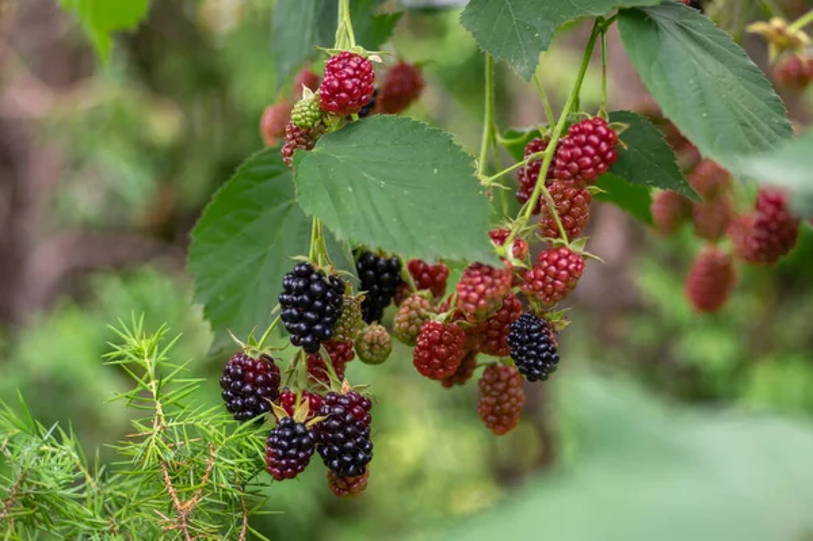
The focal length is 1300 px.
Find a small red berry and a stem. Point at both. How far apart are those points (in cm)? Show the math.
Small red berry: pixel (500, 399), depth ≈ 37.8 cm
Stem: pixel (487, 114), depth ≈ 38.3 cm
Gap in the image plane ≈ 8.3 cm
Depth gap = 38.3 − 37.8 = 0.5 cm
Total distance = √(gap in the image plane² + depth gap²) = √(8.3² + 0.5²) = 8.3 cm
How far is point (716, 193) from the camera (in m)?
0.489
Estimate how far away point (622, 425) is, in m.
0.226
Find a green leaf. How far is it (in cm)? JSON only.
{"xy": [397, 189], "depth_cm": 34.1}
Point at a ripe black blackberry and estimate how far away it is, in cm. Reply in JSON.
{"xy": [310, 305], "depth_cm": 34.1}
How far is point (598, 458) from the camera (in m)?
0.220
